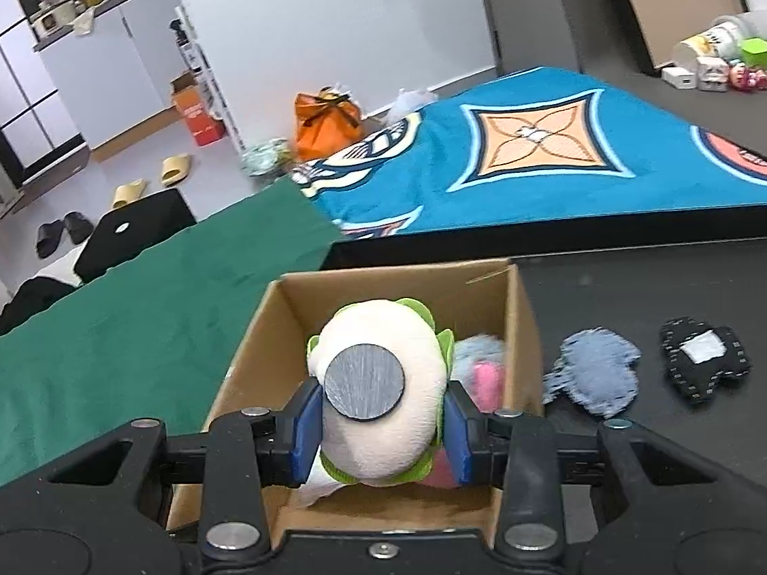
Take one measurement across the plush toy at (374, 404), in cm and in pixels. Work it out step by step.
Physical span ~ 4.8 cm
Endpoints: (366, 484), (386, 300)
Span in pixels = sqrt((386 - 366)**2 + (484 - 300)**2) = 185 px
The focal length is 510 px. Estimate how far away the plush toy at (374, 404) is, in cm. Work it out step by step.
Depth = focal length * physical span / span in pixels = 510 * 4.8 / 185 = 13.2 cm
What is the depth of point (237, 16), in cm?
127.4
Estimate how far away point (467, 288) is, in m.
0.268
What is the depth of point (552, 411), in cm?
28.0
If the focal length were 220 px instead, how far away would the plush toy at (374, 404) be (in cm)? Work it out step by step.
Depth = focal length * physical span / span in pixels = 220 * 4.8 / 185 = 5.7 cm
